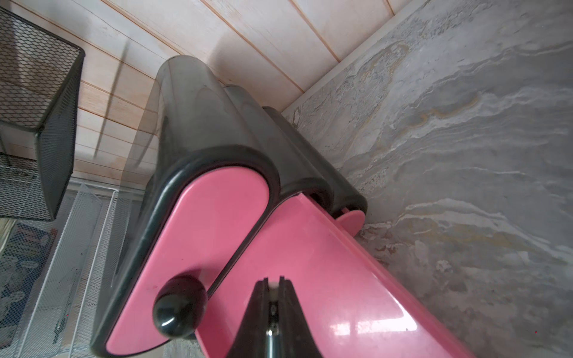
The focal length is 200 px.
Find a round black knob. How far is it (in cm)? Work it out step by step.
Location: (180, 306)
Endpoints: (157, 295), (202, 317)
Apparent span = sqrt((202 - 157)^2 + (317 - 295)^2) = 50 px
Actual span: about 2.9 cm
Distance = focal length * actual span / apparent span = 200 * 2.9 / 50 = 11.6 cm
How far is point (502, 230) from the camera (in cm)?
13.6
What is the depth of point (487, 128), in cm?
15.3
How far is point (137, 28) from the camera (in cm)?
26.0
